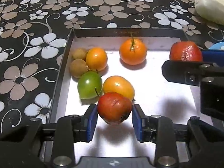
1. What's the grasp width for the stemmed mandarin near 133,51? Tell me briefly.
Close to 3.9 cm.
2. distance camera the stemmed mandarin near 133,51
Tell me briefly.
The camera is 23.9 cm from the stemmed mandarin near 133,51.
3. Hey, how wide's the green fruit near 90,85? Tell me briefly.
I'd say 3.0 cm.
4. Find which of the orange near 96,59 and the yellow-orange fruit near 118,86 lies farther from the camera. Tell me briefly.
The orange is the more distant one.
